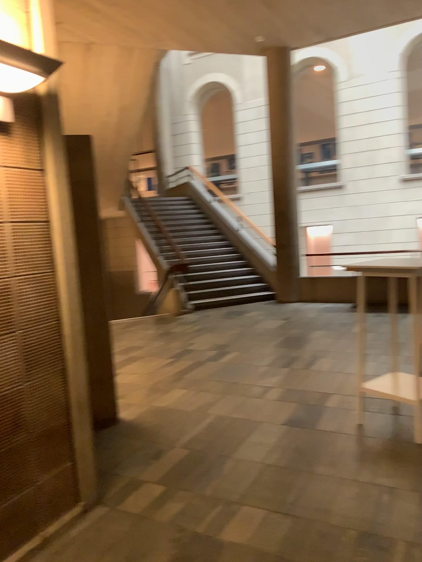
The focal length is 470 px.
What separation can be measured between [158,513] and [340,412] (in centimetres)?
173

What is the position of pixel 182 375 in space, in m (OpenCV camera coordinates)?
(-0.30, 0.99, 4.82)

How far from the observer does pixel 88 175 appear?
11.7ft

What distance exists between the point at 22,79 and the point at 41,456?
5.72ft

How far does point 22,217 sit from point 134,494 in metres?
1.65

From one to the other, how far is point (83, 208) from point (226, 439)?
1.97m

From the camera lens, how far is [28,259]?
2.24 meters

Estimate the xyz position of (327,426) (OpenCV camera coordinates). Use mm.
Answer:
(841, 1067, 3396)

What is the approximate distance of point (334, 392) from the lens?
403 centimetres

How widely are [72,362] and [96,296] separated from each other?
1.24 metres

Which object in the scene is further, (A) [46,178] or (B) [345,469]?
(B) [345,469]

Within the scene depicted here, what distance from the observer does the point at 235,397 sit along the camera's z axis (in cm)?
410

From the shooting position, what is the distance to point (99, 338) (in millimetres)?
3678

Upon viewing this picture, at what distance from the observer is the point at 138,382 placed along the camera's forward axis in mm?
4695

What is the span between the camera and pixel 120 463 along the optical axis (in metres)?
3.03

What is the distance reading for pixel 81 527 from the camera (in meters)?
2.40

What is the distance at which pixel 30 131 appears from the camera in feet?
7.41

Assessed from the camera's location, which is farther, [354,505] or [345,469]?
[345,469]

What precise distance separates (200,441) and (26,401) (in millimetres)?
1446

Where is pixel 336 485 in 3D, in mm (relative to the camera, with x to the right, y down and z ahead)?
(699, 1158, 2623)
